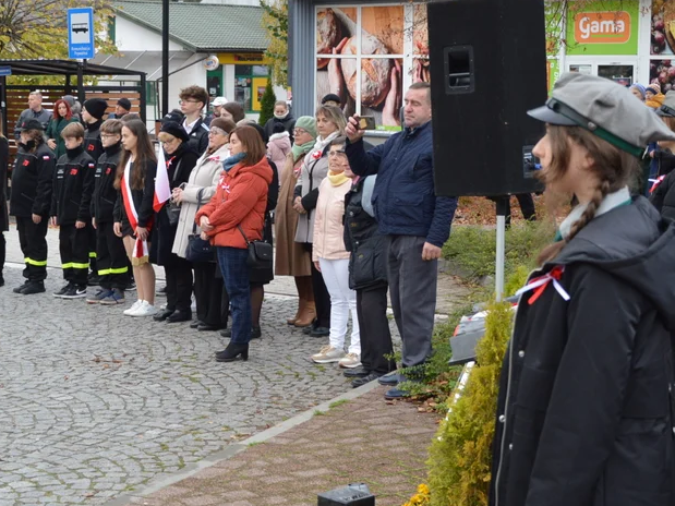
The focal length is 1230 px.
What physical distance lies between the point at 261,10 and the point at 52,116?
1619 inches

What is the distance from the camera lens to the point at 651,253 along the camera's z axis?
293 cm

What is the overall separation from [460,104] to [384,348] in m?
3.40

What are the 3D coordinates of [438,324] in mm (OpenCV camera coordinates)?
(794, 558, 9686)

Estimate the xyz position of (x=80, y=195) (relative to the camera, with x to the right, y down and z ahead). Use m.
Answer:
(-2.64, -0.59, 12.51)

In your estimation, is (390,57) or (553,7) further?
(390,57)

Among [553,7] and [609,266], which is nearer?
[609,266]

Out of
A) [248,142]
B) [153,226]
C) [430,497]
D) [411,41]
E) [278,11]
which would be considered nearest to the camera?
[430,497]

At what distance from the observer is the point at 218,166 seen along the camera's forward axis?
10.5 metres

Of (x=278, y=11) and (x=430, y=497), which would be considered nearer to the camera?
(x=430, y=497)

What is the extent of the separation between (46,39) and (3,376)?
21.2 metres

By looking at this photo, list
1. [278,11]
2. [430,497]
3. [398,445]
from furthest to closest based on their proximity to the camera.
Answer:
[278,11] > [398,445] > [430,497]

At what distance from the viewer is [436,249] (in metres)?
7.99

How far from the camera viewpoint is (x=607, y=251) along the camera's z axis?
2.91 meters

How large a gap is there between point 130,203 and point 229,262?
213 centimetres

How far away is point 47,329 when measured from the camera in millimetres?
10917

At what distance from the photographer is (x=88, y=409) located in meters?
8.16

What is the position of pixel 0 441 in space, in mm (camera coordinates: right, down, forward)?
(-2030, 1133, 7402)

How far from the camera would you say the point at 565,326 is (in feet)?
9.79

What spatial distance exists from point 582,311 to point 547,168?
15.9 inches

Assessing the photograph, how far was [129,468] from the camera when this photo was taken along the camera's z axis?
687 centimetres

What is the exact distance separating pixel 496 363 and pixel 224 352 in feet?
17.8

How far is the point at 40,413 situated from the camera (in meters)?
8.04
